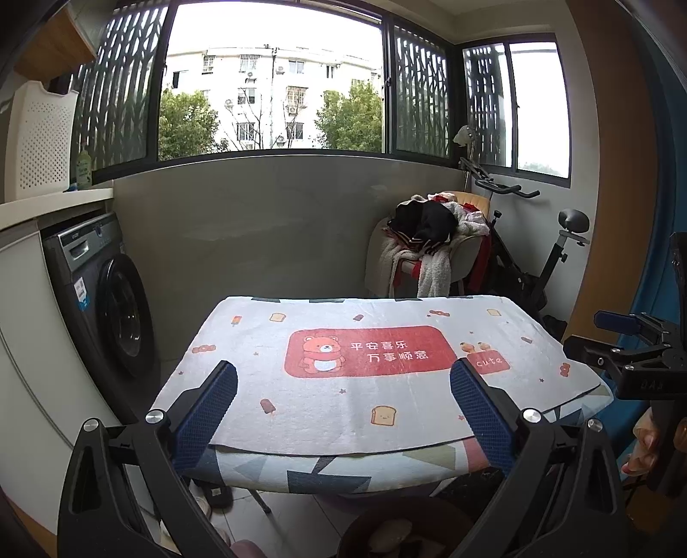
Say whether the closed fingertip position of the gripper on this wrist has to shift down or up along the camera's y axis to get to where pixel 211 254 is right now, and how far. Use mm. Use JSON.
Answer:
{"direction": "up", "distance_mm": 181}

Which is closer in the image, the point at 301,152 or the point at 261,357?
the point at 261,357

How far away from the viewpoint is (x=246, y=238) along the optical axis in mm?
1218

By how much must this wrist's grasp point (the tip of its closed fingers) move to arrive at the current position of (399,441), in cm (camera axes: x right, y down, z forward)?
(9.2, 20.9, 22.3)

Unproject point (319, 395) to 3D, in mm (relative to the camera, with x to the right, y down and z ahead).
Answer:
(-40, 201, 451)

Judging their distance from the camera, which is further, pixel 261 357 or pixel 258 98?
pixel 258 98

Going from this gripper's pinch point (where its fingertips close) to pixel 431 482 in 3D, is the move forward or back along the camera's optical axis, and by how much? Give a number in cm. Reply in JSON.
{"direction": "forward", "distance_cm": 16.0}

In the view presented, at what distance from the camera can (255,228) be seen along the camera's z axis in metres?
1.220

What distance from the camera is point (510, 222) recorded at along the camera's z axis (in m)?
1.553

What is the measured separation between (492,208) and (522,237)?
0.324 m

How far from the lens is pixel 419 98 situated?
166.5 centimetres

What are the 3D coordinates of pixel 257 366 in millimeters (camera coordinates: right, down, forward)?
(-174, 170, 515)

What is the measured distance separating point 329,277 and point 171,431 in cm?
148.0

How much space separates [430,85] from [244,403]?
2448mm

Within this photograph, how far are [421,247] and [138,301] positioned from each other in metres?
1.386

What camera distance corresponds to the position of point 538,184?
1293 mm

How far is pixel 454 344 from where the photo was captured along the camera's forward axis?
58.5 centimetres

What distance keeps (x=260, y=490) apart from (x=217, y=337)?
403 millimetres

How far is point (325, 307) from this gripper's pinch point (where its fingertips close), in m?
0.640

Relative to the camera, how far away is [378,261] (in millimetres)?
1478

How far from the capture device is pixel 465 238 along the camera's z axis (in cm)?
118.9

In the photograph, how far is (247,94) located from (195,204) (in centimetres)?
69.3

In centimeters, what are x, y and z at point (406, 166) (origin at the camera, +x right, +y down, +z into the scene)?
(41.7, -75.5, 152.9)

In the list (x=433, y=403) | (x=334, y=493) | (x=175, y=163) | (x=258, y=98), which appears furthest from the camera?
(x=258, y=98)

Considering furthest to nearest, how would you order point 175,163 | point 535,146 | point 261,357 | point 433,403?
1. point 535,146
2. point 175,163
3. point 261,357
4. point 433,403

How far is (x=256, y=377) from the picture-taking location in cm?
48.6

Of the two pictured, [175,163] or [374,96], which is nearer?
[175,163]
